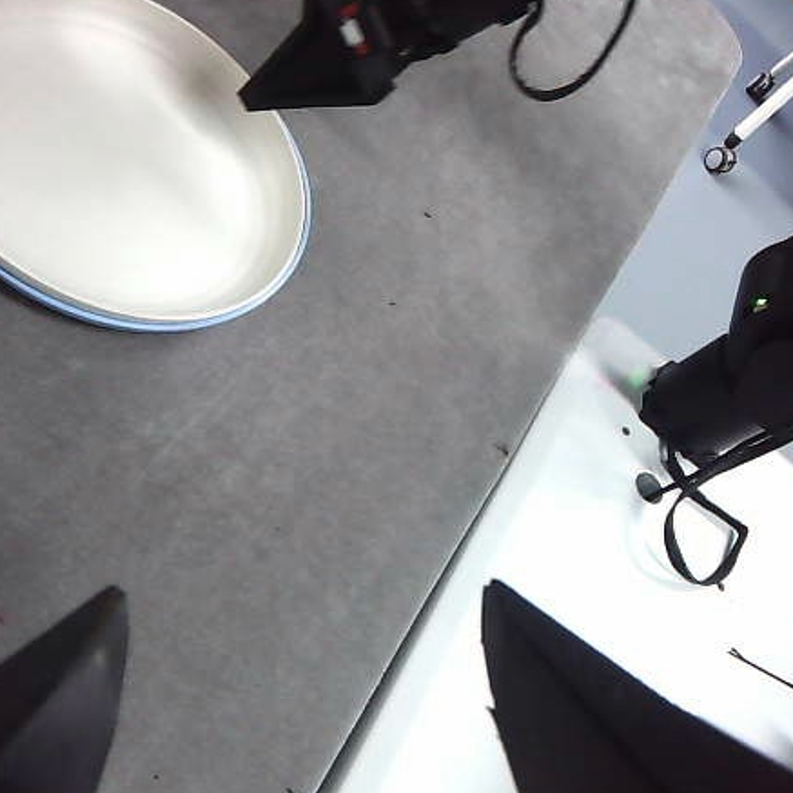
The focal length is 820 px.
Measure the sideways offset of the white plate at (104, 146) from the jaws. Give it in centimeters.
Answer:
Estimate: 10.8 cm left.
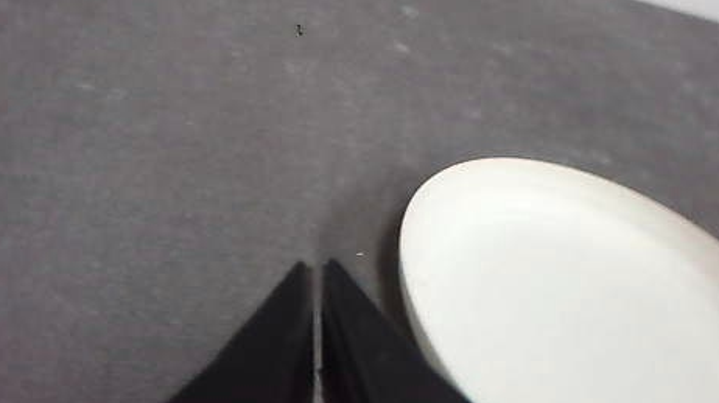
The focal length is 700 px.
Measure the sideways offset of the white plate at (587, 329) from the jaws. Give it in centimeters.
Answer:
Estimate: 11.8 cm right.
